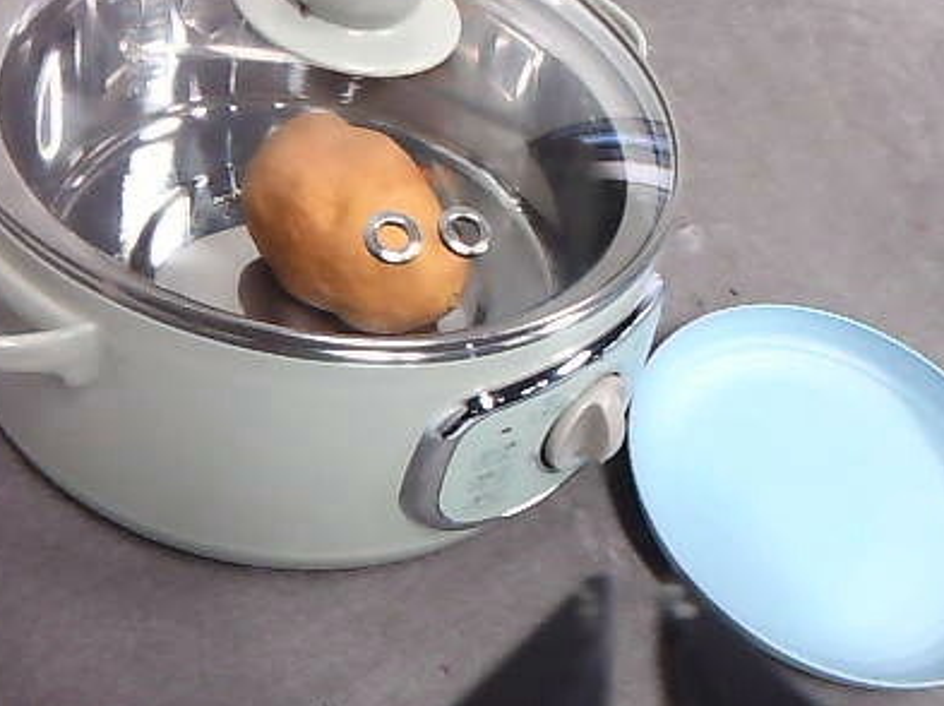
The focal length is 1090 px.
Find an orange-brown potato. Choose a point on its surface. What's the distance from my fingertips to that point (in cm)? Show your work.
Where the fingertips would meet: pixel (634, 610), depth ~ 13.3 cm
Orange-brown potato: pixel (325, 174), depth ~ 37.8 cm
Ahead = object depth - fingertip depth = 37.8 - 13.3 = 24.5 cm
Right of the fingertips ~ -10.7 cm
Down from the fingertips ~ -10.2 cm
Total distance = sqrt(ahead**2 + right**2 + down**2) = sqrt(24.5**2 + (-10.7)**2 + (-10.2)**2) = 28.6 cm
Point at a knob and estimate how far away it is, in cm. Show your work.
Position in the image: (587, 431)
Edge pixels: (552, 467), (627, 393)
Apparent size = sqrt((627 - 552)**2 + (467 - 393)**2) = 105 px
Actual size ~ 3.6 cm
Depth = focal length * actual size / apparent size = 1090 * 3.6 / 105 = 37.4 cm
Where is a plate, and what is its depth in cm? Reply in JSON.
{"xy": [827, 486], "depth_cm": 49.6}
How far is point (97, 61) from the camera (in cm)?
38.0
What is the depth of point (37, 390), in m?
0.331
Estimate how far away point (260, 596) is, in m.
0.392
